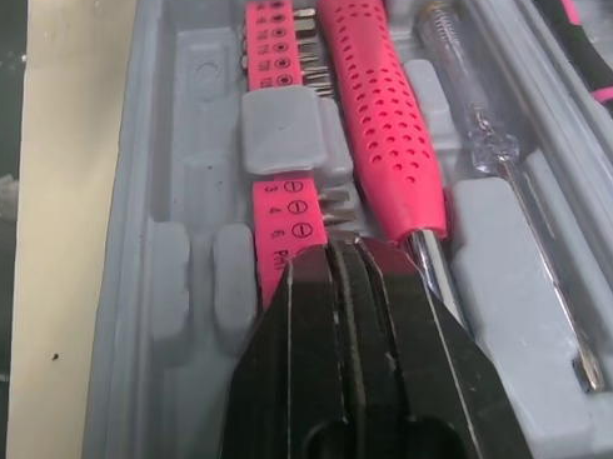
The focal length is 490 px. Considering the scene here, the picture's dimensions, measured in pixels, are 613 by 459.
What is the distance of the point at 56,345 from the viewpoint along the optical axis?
11.6 cm

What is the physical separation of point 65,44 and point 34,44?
1.1 cm

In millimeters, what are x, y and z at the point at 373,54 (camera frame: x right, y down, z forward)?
(20, -52, 142)

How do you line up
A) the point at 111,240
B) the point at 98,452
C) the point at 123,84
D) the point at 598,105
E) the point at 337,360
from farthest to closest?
the point at 123,84 → the point at 598,105 → the point at 111,240 → the point at 98,452 → the point at 337,360

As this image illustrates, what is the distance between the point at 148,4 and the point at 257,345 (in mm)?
135

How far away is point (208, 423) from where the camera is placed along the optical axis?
9.9 centimetres

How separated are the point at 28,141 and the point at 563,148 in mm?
152

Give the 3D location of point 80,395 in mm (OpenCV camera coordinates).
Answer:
(-49, 36, 110)

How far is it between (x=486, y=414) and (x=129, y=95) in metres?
0.120

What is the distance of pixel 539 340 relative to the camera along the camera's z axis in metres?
0.102

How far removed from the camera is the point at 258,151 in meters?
0.126

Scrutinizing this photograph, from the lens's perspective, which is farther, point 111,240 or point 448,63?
point 448,63

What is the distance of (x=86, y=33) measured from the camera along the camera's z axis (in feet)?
0.576

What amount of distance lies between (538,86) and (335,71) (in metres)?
0.059

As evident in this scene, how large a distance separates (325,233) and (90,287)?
0.060 metres

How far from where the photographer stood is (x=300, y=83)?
0.140m

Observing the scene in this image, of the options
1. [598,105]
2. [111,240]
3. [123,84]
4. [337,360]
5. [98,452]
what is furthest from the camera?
[123,84]

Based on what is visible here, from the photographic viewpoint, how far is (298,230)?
0.117 meters

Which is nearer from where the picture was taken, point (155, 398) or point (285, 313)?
point (285, 313)

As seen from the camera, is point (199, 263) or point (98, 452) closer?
point (98, 452)

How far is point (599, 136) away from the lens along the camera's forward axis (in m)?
0.127

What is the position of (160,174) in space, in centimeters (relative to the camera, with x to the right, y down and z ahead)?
(-3.8, -1.4, 12.8)

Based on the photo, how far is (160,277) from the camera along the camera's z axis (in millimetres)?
113
